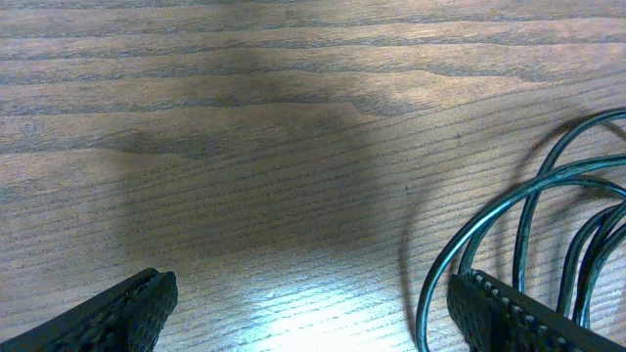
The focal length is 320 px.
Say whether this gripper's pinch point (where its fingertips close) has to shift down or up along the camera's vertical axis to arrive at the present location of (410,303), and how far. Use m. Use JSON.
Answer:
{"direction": "down", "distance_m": 0.024}

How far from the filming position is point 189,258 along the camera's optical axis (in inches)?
5.18

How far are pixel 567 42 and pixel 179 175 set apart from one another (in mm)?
215

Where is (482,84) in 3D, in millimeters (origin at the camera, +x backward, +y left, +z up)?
(-163, -86, 48)

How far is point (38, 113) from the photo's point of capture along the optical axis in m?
0.128

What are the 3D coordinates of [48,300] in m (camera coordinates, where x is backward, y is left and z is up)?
(-0.122, 0.104, -0.048)

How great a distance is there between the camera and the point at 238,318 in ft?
0.434

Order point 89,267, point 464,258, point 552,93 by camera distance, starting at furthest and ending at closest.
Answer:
1. point 552,93
2. point 464,258
3. point 89,267

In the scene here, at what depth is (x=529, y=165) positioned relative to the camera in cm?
16.3

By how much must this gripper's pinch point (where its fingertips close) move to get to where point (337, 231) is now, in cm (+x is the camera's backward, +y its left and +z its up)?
(-4.8, -1.1, 0.9)

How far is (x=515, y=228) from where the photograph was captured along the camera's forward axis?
158 millimetres

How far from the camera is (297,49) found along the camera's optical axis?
149mm

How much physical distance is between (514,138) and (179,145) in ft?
0.535

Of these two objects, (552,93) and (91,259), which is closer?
(91,259)

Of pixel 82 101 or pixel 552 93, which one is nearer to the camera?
pixel 82 101

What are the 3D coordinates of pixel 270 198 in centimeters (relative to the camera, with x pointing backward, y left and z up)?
(-14.0, 2.0, -1.0)

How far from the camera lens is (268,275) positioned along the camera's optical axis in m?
0.136

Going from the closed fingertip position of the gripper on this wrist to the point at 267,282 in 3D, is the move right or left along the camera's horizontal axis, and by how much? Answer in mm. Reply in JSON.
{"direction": "left", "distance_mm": 20}

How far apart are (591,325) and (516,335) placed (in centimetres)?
13.0

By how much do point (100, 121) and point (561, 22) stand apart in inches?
9.45

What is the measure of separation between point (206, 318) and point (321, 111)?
10.2 centimetres

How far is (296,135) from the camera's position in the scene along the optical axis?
14.4 centimetres

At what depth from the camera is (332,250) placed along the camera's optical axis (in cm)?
14.2

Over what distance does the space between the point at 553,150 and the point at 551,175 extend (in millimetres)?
18

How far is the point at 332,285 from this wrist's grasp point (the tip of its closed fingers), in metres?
0.048

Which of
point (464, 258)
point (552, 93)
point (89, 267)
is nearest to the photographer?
point (89, 267)

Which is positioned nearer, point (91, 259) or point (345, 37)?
point (91, 259)
